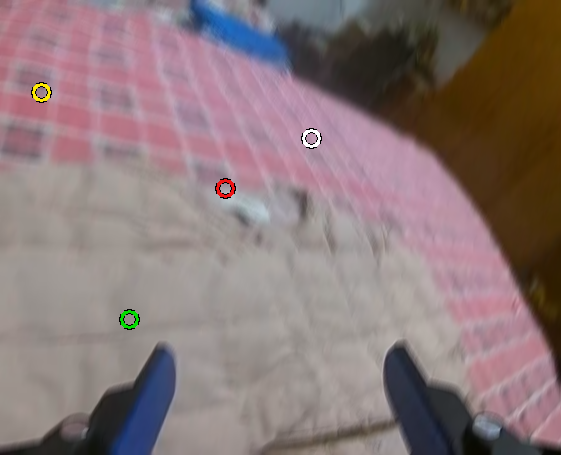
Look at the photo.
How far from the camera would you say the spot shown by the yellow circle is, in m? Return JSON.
{"estimate_m": 0.313}
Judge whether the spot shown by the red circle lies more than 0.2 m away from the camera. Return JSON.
{"estimate": true}
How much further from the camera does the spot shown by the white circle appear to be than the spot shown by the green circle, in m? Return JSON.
{"estimate_m": 0.340}
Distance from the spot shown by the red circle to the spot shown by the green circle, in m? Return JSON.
{"estimate_m": 0.179}
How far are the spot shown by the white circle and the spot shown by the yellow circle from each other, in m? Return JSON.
{"estimate_m": 0.378}
